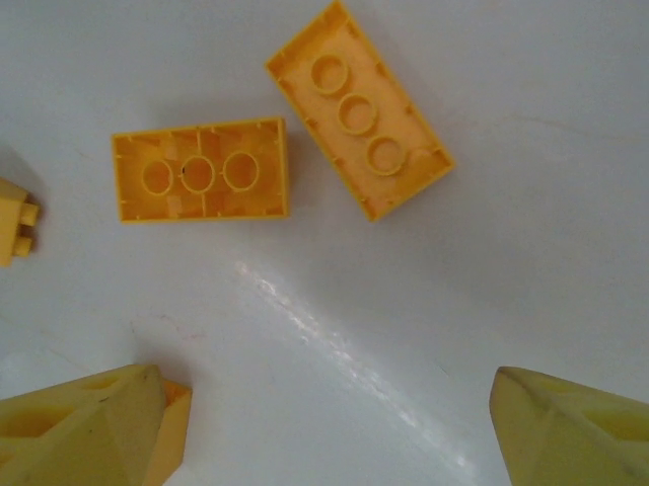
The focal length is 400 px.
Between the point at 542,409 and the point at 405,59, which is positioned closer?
the point at 542,409

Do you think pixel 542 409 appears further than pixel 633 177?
No

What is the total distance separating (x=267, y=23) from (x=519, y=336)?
0.14 m

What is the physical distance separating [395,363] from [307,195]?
70mm

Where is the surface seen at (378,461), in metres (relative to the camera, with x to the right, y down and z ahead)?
(0.022, 0.085, 0.153)

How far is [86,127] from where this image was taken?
0.17 meters

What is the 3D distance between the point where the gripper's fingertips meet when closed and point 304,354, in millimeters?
62

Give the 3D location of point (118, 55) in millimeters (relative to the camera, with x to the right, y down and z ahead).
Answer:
(-82, -76, 159)

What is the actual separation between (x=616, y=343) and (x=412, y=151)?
0.09 metres

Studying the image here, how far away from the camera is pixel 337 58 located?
0.12 meters

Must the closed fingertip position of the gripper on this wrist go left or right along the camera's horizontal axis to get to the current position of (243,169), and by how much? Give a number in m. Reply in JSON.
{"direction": "left", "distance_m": 0.027}

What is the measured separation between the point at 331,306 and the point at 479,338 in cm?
5.3

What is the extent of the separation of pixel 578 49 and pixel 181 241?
0.502 feet

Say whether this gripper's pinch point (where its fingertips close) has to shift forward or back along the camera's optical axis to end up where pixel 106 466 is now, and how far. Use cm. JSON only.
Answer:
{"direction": "back", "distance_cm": 2.2}

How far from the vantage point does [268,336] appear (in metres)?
0.16

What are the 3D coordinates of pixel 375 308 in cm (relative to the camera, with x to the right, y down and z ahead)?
(1.9, 2.4, 14.5)

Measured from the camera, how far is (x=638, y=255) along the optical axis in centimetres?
12.2

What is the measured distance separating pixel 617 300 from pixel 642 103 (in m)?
0.06

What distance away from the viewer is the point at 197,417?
0.564 ft

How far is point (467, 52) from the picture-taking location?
127 millimetres

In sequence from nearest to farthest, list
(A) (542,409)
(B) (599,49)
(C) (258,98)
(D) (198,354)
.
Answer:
1. (A) (542,409)
2. (B) (599,49)
3. (C) (258,98)
4. (D) (198,354)

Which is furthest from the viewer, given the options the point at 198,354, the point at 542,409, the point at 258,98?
the point at 198,354

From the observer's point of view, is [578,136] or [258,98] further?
[258,98]

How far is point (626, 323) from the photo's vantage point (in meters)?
0.12

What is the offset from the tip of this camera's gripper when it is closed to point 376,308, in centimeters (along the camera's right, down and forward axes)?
(1.8, -1.0, 5.1)

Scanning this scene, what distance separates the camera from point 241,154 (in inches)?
5.03

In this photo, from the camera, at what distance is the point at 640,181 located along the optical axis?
0.392 feet
